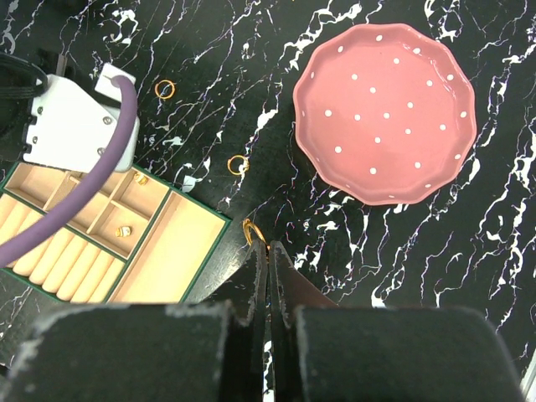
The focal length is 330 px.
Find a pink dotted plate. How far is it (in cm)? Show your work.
Location: (386, 125)
Endpoints: (305, 70), (464, 156)
Size in pixels = sqrt((464 - 305)**2 + (156 - 70)**2) = 181 px
Real size ~ 19.2 cm
Depth = focal length * real size / size in pixels = 330 * 19.2 / 181 = 35.0 cm
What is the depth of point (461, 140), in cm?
35.1
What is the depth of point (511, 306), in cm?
36.0
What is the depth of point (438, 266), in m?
0.360
